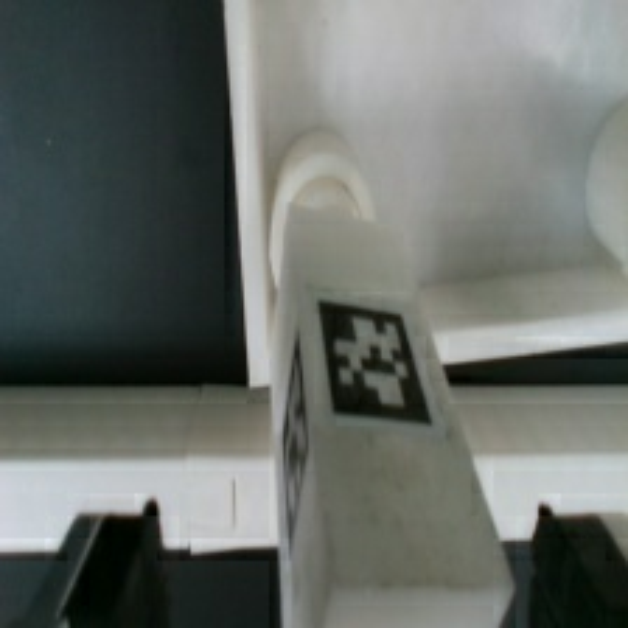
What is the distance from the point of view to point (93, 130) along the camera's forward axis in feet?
0.499

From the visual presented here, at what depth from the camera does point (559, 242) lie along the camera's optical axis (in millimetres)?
168

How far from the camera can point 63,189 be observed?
0.511 feet

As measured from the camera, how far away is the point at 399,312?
10.0cm

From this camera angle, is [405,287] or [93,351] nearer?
[405,287]

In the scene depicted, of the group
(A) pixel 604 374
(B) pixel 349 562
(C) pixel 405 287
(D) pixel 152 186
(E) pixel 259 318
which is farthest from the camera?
(A) pixel 604 374

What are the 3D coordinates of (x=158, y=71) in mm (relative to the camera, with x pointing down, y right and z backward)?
(-45, -54, -149)

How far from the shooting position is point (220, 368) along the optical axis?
0.174 meters

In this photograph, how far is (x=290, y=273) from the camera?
107 millimetres

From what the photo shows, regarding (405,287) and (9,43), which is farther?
(9,43)

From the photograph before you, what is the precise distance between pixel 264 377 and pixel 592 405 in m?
0.124

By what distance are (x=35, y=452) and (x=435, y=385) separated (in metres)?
0.132

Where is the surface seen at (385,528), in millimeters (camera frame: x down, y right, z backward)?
(20, 11, -73)

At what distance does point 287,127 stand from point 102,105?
2.46 inches

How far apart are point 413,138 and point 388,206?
0.016m

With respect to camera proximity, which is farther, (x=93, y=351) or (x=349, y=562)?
(x=93, y=351)

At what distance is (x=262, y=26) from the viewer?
0.145 metres

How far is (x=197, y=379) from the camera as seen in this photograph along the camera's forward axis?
0.571ft

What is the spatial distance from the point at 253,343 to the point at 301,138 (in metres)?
0.042

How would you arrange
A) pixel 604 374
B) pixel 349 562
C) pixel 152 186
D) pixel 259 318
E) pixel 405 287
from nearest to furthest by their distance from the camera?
pixel 349 562, pixel 405 287, pixel 259 318, pixel 152 186, pixel 604 374

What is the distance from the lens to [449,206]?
16.2 centimetres

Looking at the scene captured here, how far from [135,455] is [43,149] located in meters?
0.067

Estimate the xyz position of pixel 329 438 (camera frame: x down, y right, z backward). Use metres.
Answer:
(0.013, 0.002, -0.080)
